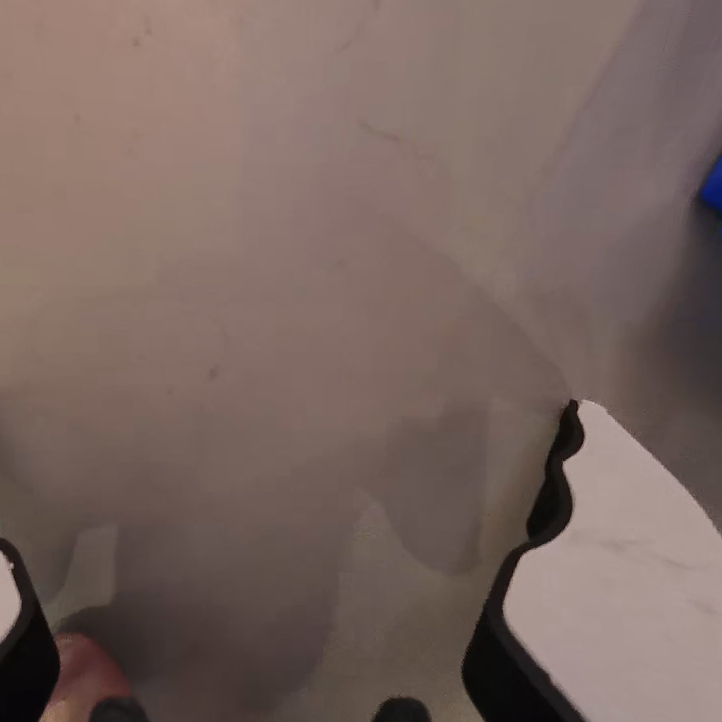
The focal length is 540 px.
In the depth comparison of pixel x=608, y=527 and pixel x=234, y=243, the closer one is pixel x=608, y=527.
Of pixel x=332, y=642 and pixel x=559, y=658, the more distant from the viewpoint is pixel x=332, y=642.
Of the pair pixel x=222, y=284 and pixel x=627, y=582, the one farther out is pixel x=222, y=284.
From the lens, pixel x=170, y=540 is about one hundred twenty-six millimetres away.
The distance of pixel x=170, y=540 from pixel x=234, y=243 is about seventy-five millimetres.
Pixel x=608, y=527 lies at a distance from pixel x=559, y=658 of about twenty-eight millimetres.
